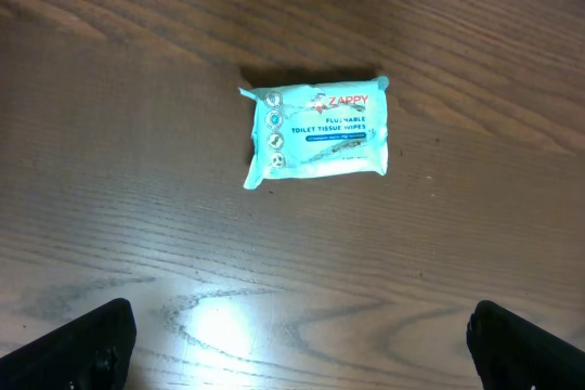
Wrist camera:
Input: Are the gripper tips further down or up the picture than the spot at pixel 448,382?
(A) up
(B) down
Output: (A)
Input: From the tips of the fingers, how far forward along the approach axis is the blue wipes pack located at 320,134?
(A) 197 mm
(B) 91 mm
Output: (A)
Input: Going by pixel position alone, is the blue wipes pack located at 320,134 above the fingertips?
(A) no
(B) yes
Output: (B)
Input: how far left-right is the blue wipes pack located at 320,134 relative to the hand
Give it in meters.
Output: right 0.017 m
